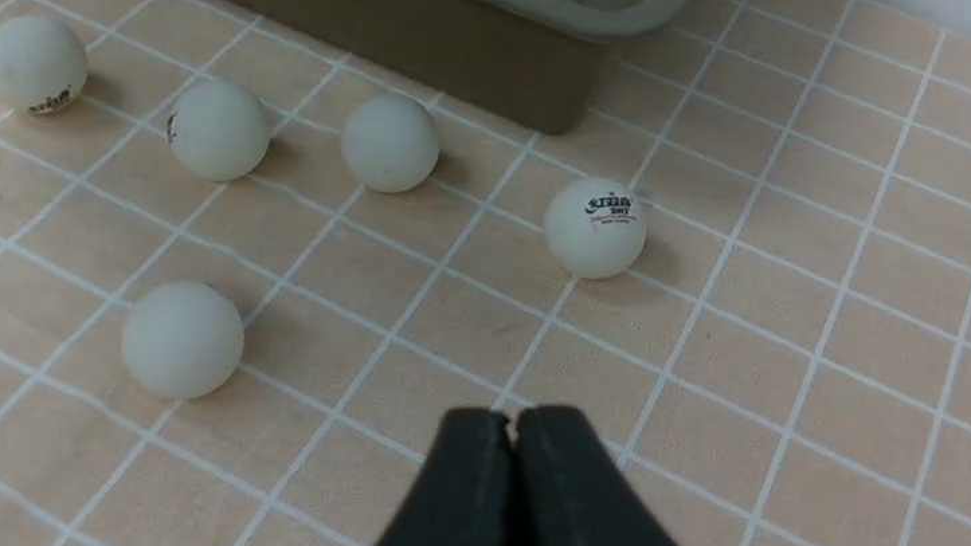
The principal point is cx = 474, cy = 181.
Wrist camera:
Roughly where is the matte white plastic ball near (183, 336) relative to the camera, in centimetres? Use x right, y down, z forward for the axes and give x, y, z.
(-9.6, 5.1, 40.1)
